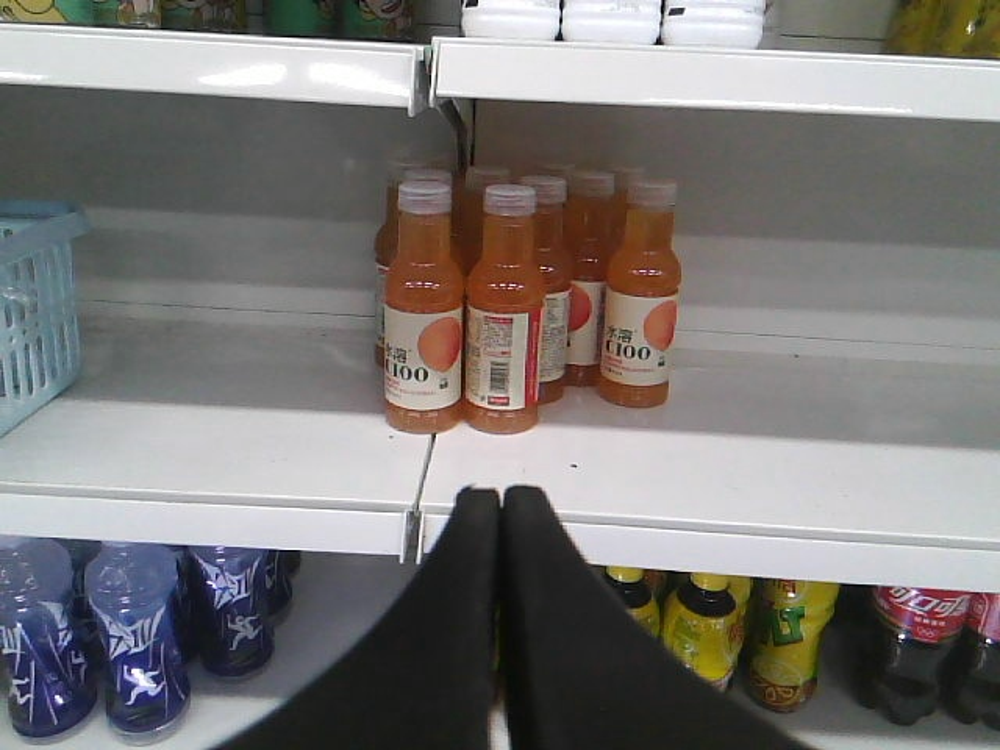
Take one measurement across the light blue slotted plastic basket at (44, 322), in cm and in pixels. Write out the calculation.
Actual size ~ 17.0 cm
Endpoints: (44, 203), (44, 403)
Size in the image = 403 - 203 = 200 px
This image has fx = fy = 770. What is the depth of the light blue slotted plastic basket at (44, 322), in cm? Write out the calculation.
Distance from the camera = focal length * actual size / size in the image = 770 * 17.0 / 200 = 65.5 cm
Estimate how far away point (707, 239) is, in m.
0.808
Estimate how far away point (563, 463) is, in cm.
59.7
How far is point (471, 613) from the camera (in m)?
0.081
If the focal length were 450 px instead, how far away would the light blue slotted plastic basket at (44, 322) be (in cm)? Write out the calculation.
Distance from the camera = focal length * actual size / size in the image = 450 * 17.0 / 200 = 38.2 cm
